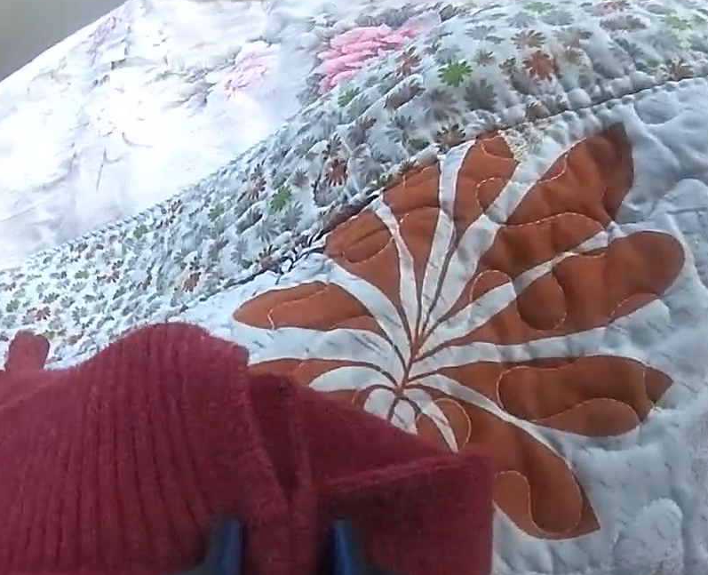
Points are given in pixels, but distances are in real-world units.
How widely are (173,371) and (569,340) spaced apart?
122 mm

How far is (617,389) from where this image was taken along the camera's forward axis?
0.513 ft

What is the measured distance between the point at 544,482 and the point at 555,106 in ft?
0.45

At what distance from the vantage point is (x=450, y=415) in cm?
16.1

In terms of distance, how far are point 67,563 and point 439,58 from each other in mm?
232

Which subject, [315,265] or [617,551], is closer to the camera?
[617,551]

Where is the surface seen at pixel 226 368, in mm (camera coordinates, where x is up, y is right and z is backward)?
(-21, -33, -138)

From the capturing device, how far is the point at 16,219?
738 mm

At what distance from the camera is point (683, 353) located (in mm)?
152

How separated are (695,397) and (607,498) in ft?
0.14

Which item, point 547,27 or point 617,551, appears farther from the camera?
point 547,27

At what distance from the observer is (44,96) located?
915 mm

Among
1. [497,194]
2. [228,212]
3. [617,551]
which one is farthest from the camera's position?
[228,212]

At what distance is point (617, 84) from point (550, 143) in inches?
1.58

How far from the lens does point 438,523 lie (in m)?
0.11

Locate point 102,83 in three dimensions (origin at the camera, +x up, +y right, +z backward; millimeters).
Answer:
(365, -403, -807)

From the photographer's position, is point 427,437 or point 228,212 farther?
point 228,212

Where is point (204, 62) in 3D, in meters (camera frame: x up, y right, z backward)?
(0.331, -0.199, -0.716)

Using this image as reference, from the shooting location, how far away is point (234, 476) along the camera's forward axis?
116 millimetres

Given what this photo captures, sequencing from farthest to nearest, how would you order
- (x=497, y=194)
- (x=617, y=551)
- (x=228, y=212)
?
1. (x=228, y=212)
2. (x=497, y=194)
3. (x=617, y=551)

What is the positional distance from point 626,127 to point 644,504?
0.427 ft

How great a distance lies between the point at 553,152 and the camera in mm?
189

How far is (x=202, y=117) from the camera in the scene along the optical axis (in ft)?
2.07
